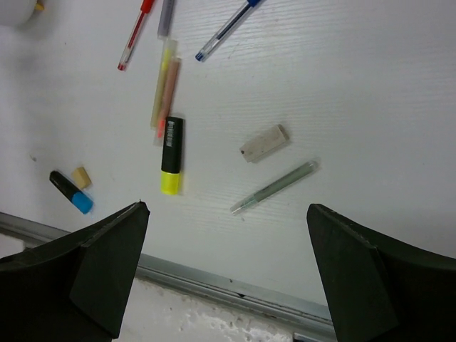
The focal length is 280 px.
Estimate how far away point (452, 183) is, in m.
0.248
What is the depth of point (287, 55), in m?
0.288
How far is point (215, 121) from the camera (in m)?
0.342
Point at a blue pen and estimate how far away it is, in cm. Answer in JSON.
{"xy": [204, 50], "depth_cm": 32.8}
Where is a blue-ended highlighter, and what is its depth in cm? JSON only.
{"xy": [67, 188], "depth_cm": 48.8}
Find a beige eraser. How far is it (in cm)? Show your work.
Location: (81, 178)
Opposite edges: (76, 169), (86, 187)
Size in pixels = sqrt((86 - 76)^2 + (187 - 169)^2) = 21 px
Real size ≈ 3.5 cm
Distance = focal length * real size / size in pixels = 280 * 3.5 / 21 = 46.7 cm
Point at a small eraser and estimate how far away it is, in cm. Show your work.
Location: (274, 137)
Opposite edges: (243, 155), (284, 131)
Size in pixels = sqrt((284 - 243)^2 + (155 - 131)^2) = 48 px
Real size ≈ 5.4 cm
Distance = focal length * real size / size in pixels = 280 * 5.4 / 48 = 31.5 cm
